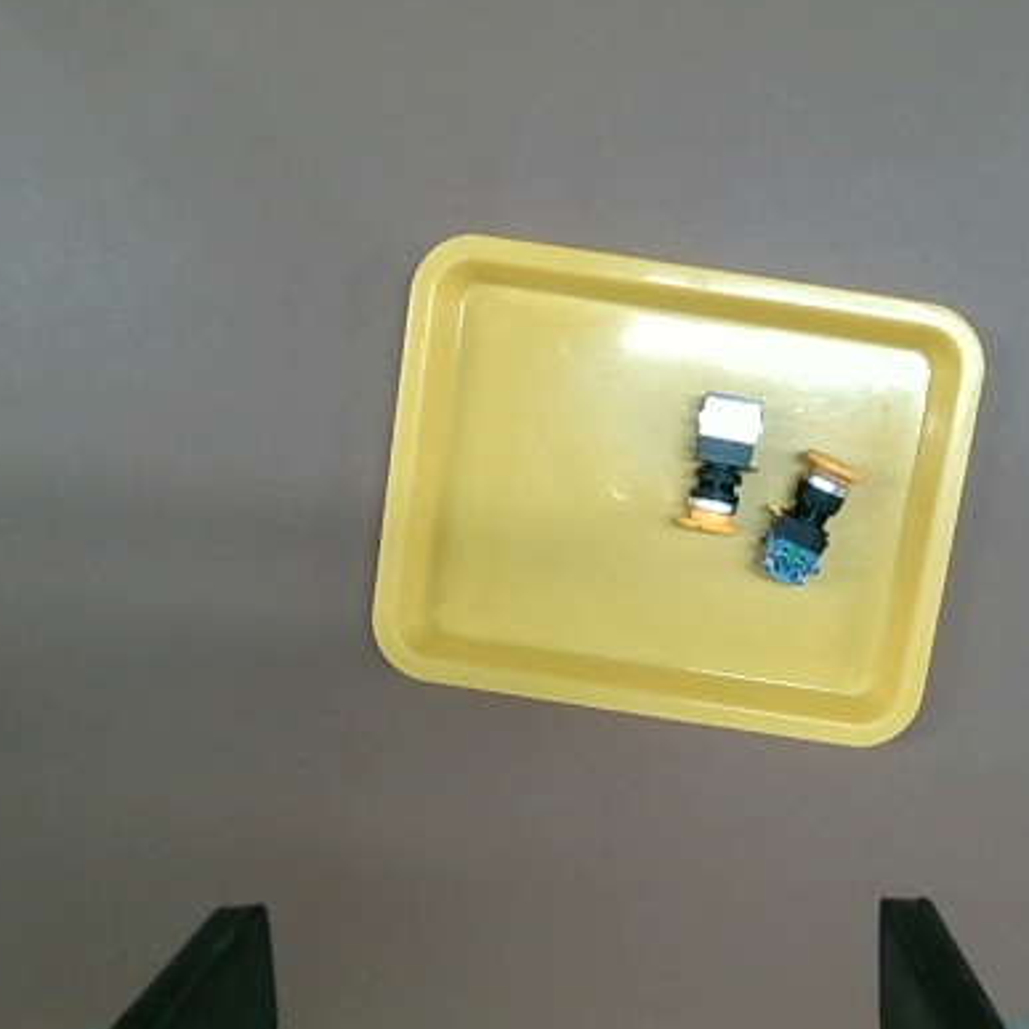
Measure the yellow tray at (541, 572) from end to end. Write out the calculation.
Physical size ≈ 33.1 cm
Opposite edges: (395, 449), (953, 533)
Size in pixels = √((953 − 395)² + (533 − 449)²) = 564 px
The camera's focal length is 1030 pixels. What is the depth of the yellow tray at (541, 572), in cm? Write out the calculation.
Depth = focal length × physical size / size in pixels = 1030 × 33.1 / 564 = 60.4 cm
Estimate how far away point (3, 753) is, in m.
0.67
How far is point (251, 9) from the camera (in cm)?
59.9
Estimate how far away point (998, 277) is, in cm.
60.4
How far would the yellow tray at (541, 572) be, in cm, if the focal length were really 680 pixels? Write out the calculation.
Depth = focal length × physical size / size in pixels = 680 × 33.1 / 564 = 39.9 cm
